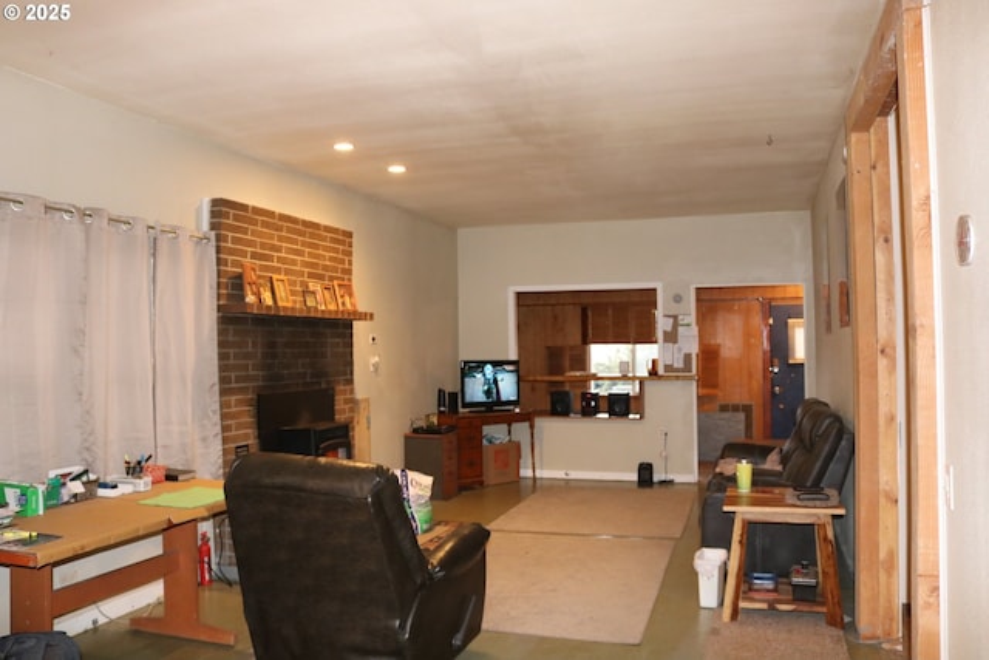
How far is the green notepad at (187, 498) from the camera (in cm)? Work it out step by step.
Opposite edges: (141, 503), (223, 490)
Real size ~ 37.7 cm
Size in pixels = sqrt((223 - 141)**2 + (503 - 490)**2) = 83 px
Focal length ~ 840 px
Distance = focal length * real size / size in pixels = 840 * 37.7 / 83 = 381.5 cm
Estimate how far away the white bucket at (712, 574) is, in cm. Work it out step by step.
Opposite edges: (711, 548), (706, 608)
Real size ~ 31.9 cm
Size in pixels = sqrt((711 - 706)**2 + (608 - 548)**2) = 60 px
Distance = focal length * real size / size in pixels = 840 * 31.9 / 60 = 446.6 cm
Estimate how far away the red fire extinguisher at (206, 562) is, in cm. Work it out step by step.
Opposite edges: (205, 532), (205, 586)
Real size ~ 32.3 cm
Size in pixels = 586 - 532 = 54 px
Distance = focal length * real size / size in pixels = 840 * 32.3 / 54 = 502.4 cm
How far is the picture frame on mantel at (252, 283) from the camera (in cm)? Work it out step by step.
Opposite edges: (248, 262), (252, 304)
Real size ~ 26.6 cm
Size in pixels = sqrt((252 - 248)**2 + (304 - 262)**2) = 42 px
Distance = focal length * real size / size in pixels = 840 * 26.6 / 42 = 532.0 cm
